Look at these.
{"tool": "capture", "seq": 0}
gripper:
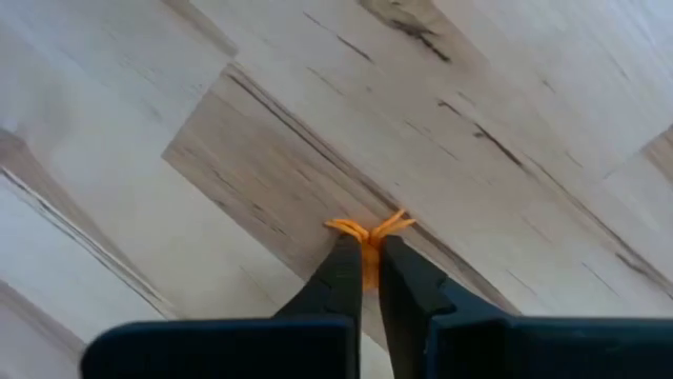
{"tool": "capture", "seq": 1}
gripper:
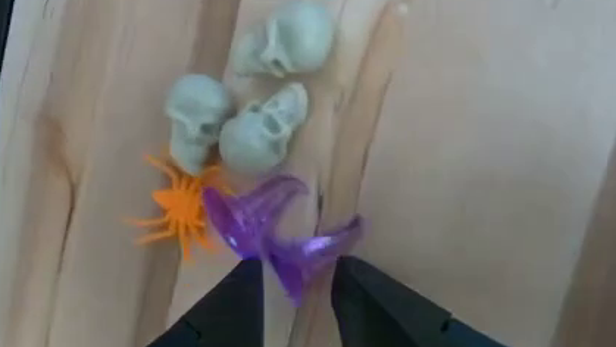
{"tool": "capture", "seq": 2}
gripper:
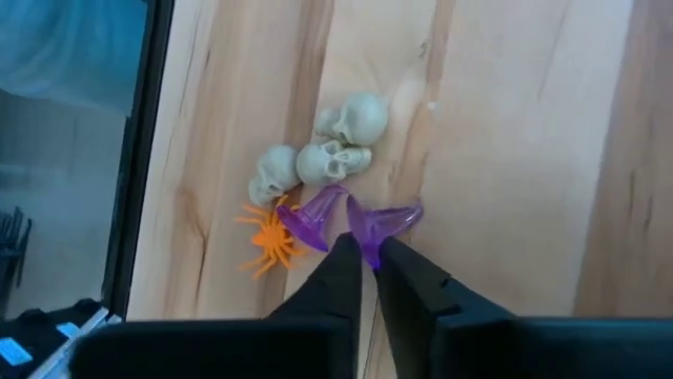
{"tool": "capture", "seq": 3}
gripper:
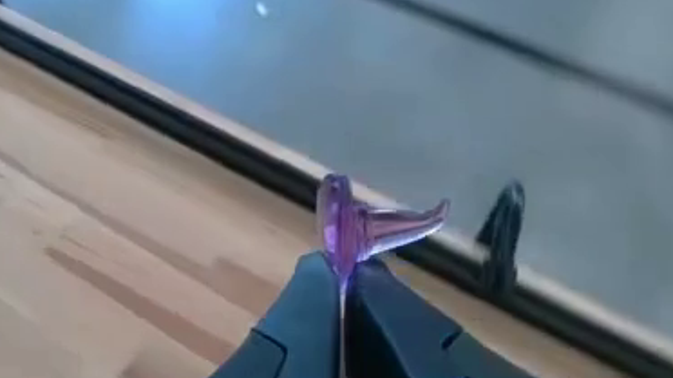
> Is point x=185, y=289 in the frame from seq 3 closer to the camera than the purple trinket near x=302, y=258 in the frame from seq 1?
nope
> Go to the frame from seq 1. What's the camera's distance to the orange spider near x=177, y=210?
about 0.127 meters
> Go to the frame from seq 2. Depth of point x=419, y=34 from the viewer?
about 0.093 meters
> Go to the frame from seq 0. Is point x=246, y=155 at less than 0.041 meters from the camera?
nope
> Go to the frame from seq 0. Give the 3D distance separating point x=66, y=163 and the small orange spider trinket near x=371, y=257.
about 0.091 meters
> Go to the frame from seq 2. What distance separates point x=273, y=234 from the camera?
about 0.112 meters
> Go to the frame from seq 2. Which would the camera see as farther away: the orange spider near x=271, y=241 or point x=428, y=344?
the orange spider near x=271, y=241
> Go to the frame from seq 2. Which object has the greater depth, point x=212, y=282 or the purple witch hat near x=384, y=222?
point x=212, y=282
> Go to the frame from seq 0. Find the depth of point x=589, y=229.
about 0.092 meters
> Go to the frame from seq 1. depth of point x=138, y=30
about 0.139 meters
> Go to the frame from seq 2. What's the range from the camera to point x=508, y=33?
about 0.086 meters
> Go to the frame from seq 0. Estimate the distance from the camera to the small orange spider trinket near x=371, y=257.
about 0.096 meters
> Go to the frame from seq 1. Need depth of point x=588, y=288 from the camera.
about 0.093 meters
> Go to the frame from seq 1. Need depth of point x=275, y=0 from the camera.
about 0.122 meters
